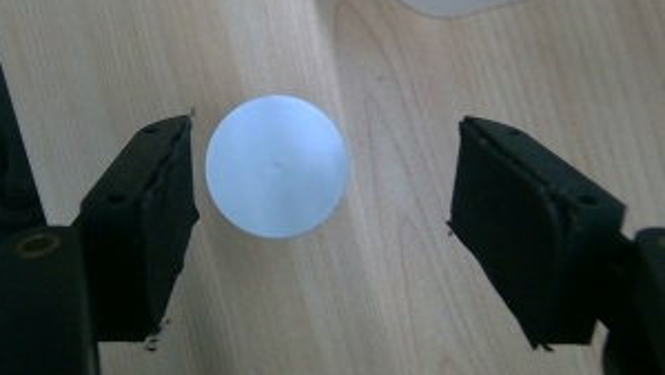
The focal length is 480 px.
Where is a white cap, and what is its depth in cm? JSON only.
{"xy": [275, 158], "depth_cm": 13.5}
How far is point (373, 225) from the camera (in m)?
0.19
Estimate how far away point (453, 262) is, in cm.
19.0
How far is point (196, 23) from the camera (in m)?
0.19
